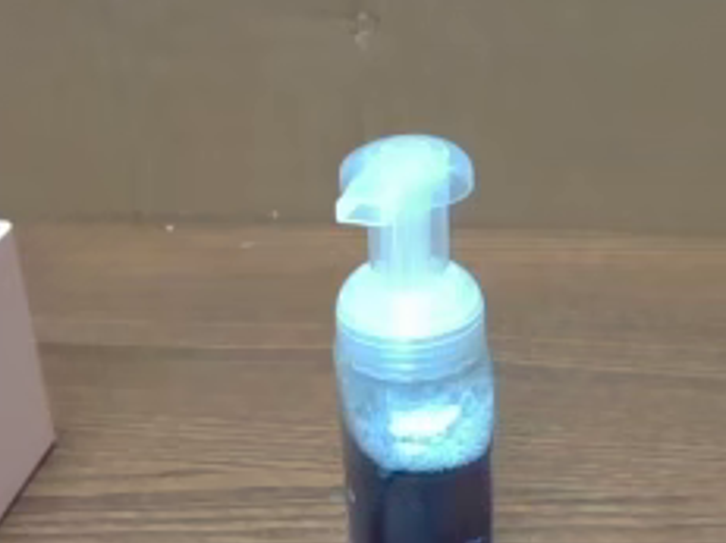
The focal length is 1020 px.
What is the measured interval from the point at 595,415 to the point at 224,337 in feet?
0.635

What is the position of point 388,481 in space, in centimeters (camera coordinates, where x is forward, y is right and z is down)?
(27.0, 0.7, 5.6)

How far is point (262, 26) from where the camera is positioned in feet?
1.966

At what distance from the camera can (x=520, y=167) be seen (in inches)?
24.01

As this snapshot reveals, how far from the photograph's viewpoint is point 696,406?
1.488 feet

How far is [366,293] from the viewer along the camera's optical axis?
0.259m

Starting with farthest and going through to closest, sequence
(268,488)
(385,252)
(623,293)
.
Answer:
(623,293)
(268,488)
(385,252)

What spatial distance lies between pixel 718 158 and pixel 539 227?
0.114 metres

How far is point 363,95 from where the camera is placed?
60.7cm

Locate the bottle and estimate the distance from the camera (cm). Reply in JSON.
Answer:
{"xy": [416, 478], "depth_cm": 26.6}

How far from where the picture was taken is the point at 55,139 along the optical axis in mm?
658

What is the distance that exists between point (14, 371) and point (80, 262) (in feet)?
0.699

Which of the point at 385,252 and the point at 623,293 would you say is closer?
the point at 385,252

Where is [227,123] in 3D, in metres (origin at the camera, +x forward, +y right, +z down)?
(0.632, -0.081, -0.091)

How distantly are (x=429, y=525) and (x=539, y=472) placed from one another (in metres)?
0.153

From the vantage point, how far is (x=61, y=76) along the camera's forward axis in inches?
25.12

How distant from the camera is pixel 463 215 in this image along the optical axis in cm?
63.2
